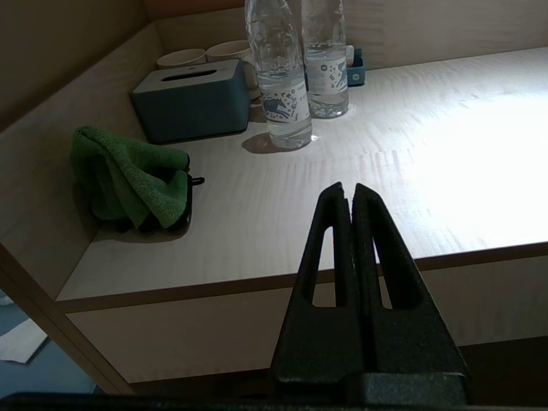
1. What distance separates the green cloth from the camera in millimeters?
393 millimeters.
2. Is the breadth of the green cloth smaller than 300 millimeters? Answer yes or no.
Yes.
